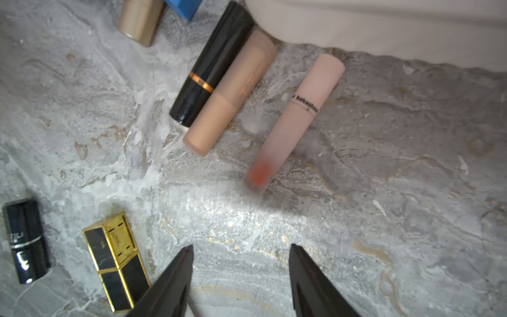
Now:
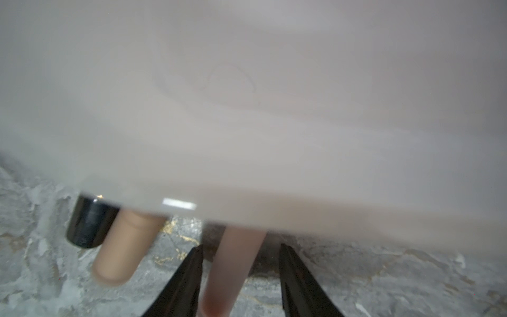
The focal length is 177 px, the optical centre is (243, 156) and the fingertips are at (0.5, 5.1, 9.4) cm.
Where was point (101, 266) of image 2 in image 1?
[191, 137]
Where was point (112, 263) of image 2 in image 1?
[199, 136]
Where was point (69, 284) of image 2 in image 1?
[152, 168]
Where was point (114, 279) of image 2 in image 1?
[199, 148]
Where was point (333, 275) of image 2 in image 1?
[357, 174]
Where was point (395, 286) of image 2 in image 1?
[407, 187]
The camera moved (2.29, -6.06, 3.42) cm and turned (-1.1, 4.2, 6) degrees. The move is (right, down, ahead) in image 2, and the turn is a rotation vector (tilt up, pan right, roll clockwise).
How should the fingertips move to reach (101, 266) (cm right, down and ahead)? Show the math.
Match in image 1: (191, 137)
Lens distortion: small
Without the rotation = (191, 137) rotated by (1.1, -4.2, -6) degrees = (175, 139)
Parallax in y = 139 - 266 = -127 px
Pixels from centre = 139 - 156 = -17 px
Depth = (focal length × move down - pixels from centre × move ahead) / parallax = (177 × (-6.06) - (-17) × 3.42) / (-127) = (-1072.62 - (-58.14)) / (-127) = -1014.48 / (-127) = 8.0 cm
Right of the camera ≈ -6.4 cm
Down from the camera ≈ 4.6 cm
From the fingertips = (right, down, depth) - fingertips = (-6.4, 4.6, 8.0) - (0.5, 5.1, 9.4) = (-6.9, -0.5, -1.4) cm
Is that point where the fingertips would close? no
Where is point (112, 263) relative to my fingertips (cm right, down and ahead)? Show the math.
Match in image 1: (199, 136)
Lens distortion: small
Without the rotation = (199, 136) rotated by (1.1, -4.2, -6) degrees = (183, 138)
Parallax in y = 138 - 263 = -125 px
Pixels from centre = 138 - 156 = -18 px
Depth = (focal length × move down - pixels from centre × move ahead) / parallax = (177 × (-6.06) - (-18) × 3.42) / (-125) = (-1072.62 - (-61.56)) / (-125) = -1011.06 / (-125) = 8.1 cm
Right of the camera ≈ -6.0 cm
Down from the camera ≈ 4.6 cm
From the fingertips = (right, down, depth) - fingertips = (-6.0, 4.6, 8.1) - (0.5, 5.1, 9.4) = (-6.5, -0.5, -1.3) cm
Is that point where the fingertips would close? no
